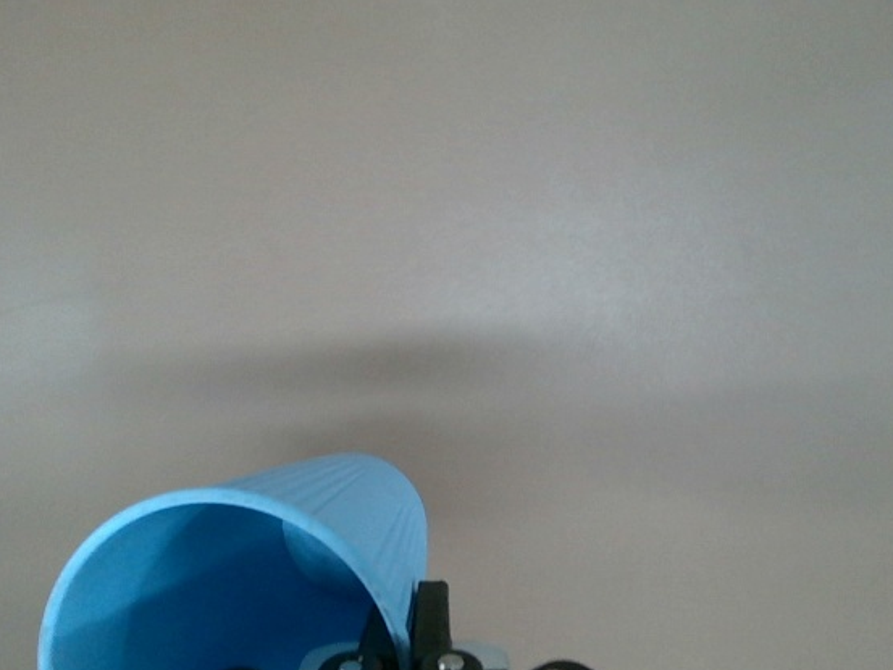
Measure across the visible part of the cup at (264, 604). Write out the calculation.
Real size ≈ 7.5 cm
Opposite edges: (52, 592), (409, 613)
Apparent size = √((409 - 52)² + (613 - 592)²) = 358 px
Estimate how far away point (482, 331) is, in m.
0.400
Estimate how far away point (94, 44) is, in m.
0.392
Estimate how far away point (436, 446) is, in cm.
40.9
